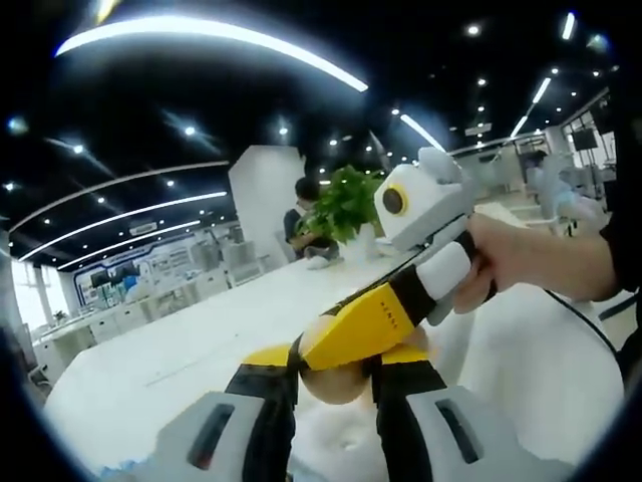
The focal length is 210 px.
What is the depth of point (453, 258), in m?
0.10
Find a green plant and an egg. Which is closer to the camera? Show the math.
Green plant: pixel (346, 206), depth ≈ 66.6 cm
Egg: pixel (336, 382), depth ≈ 8.9 cm
Comparison: 8.9 < 66.6
Answer: egg
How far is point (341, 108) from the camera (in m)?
3.16
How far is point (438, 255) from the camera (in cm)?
10.2
